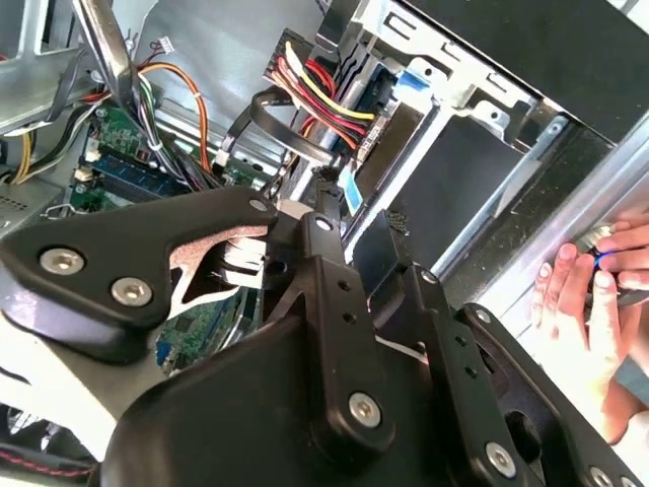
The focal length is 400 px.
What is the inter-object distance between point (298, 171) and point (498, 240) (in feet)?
0.381

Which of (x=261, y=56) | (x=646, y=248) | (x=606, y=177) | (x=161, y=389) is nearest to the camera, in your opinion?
(x=161, y=389)

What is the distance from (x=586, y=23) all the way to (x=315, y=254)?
0.436 feet

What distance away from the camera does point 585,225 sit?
38.9 cm

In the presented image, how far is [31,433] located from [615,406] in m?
0.629

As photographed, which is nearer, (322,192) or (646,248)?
(322,192)

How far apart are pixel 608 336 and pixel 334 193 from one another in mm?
349

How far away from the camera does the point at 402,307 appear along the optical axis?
0.358 feet

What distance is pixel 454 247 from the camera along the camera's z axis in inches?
7.78

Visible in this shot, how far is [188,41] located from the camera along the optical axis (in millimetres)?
299

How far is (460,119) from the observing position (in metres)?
0.295

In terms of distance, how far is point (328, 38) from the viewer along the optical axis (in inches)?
5.82

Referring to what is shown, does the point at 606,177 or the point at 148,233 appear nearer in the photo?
the point at 148,233

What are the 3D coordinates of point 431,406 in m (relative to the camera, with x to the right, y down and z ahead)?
(0.022, 0.033, 0.079)

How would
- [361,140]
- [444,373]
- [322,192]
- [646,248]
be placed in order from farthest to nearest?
[646,248] > [361,140] > [322,192] > [444,373]

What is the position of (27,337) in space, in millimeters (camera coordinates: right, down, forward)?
(-47, 15, 64)

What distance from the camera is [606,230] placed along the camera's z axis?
38.2 cm

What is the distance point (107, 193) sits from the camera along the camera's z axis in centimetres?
33.9

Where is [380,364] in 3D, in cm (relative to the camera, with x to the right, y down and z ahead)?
(1.1, 2.3, 7.5)

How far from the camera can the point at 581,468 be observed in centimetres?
7.6

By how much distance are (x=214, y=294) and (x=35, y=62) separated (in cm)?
19.5

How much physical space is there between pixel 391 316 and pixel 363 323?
3.1 cm

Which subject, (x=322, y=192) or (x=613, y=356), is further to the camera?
(x=613, y=356)
